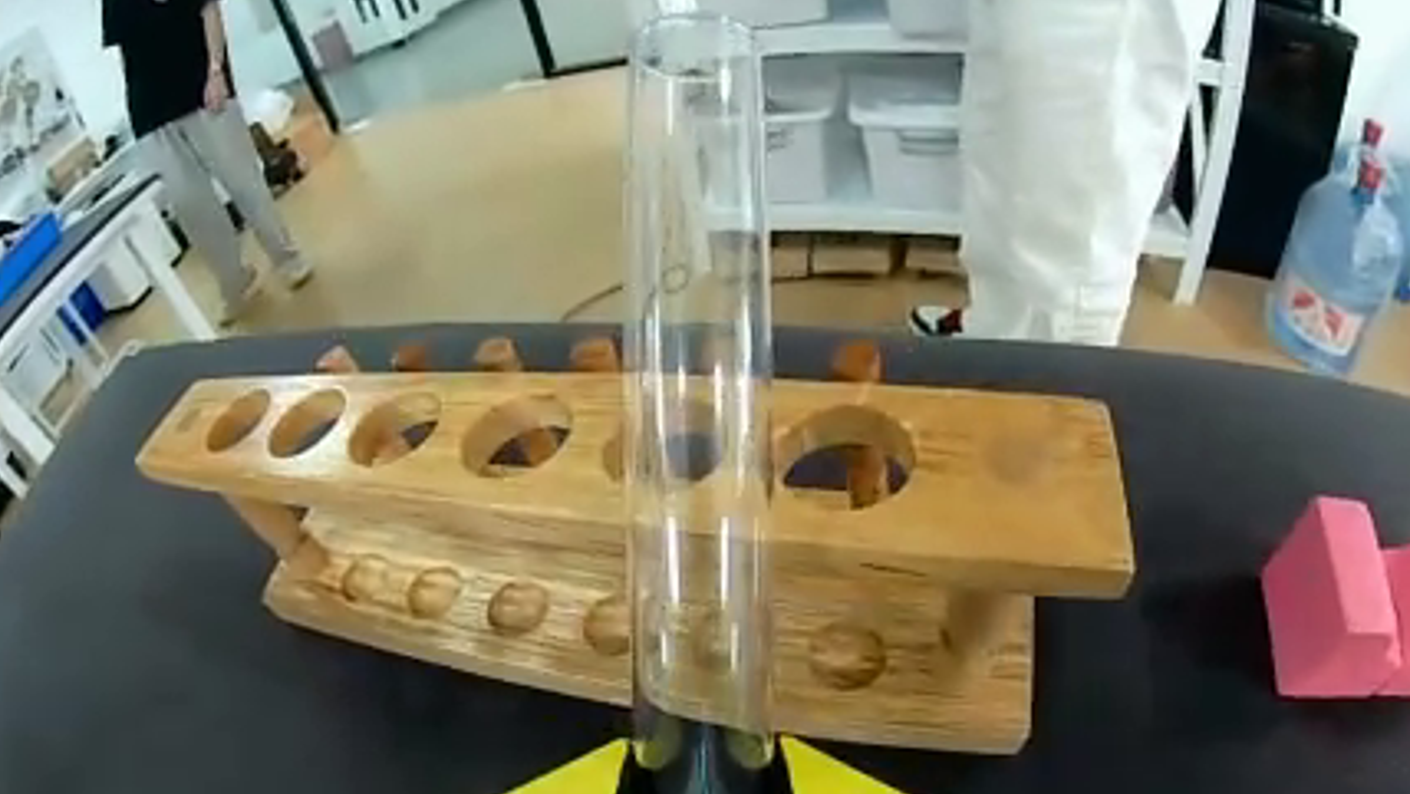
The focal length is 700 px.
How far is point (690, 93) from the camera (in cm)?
9.8
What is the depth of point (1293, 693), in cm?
13.8
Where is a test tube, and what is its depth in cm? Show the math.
Pixel: (696, 459)
Edge pixels: (629, 579), (764, 577)
Size in pixels = sqrt((764 - 629)^2 + (579 - 577)^2) = 135 px
Physical size: about 1.9 cm
Distance = focal length * physical size / size in pixels = 700 * 1.9 / 135 = 9.9 cm
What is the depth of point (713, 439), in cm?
9.7
